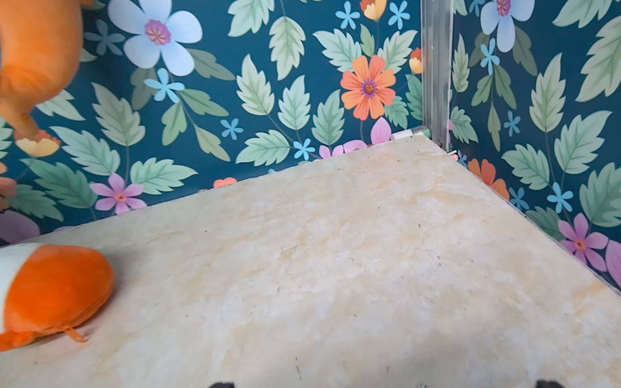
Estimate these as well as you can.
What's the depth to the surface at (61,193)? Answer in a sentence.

Measured from the camera, the surface at (61,193) is 18.9 inches away.

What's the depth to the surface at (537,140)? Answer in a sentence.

Measured from the camera, the surface at (537,140) is 12.5 inches away.

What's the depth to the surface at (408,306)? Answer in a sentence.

Measured from the camera, the surface at (408,306) is 9.4 inches away.

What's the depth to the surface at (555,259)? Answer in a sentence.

Measured from the camera, the surface at (555,259) is 9.4 inches away.

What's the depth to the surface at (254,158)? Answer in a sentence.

Measured from the camera, the surface at (254,158) is 20.0 inches away.

